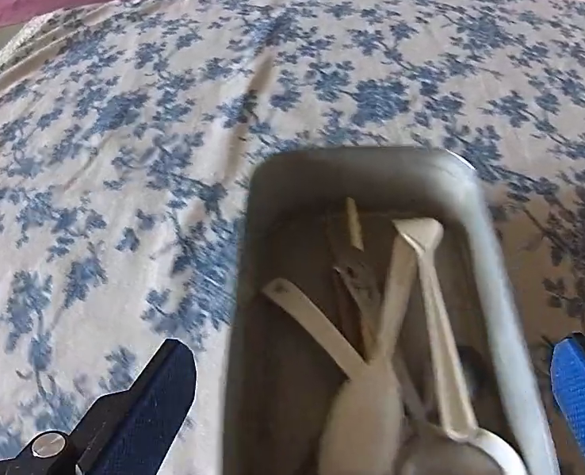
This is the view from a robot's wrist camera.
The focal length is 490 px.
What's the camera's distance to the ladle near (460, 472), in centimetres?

17.5

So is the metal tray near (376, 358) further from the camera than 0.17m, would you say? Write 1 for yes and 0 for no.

1

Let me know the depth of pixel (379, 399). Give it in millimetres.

203

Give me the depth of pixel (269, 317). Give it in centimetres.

26.1

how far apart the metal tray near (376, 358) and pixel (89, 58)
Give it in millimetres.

458

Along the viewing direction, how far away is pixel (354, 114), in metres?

0.376

